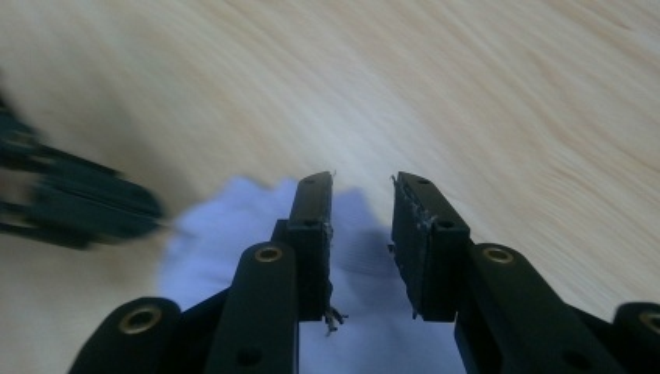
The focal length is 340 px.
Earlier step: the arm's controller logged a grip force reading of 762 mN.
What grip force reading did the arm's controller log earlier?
762 mN

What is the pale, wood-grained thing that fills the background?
A wooden-looking surface

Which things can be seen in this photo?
Two black grippers, a pale lilac cloth-like item, a wood-grain surface

Looking at this photo, what's the depth of the surface at (621,106)?
The surface at (621,106) sits about 173 mm away.

does the camera sit more than 92 mm from the surface at (131,190)
True or false?
true

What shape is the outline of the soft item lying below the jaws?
It is irregular, with a wavy, uneven edge.

Am I right that the surface at (80,189) is closer to the camera than the spot at pixel (354,234), or not? True or false?
true

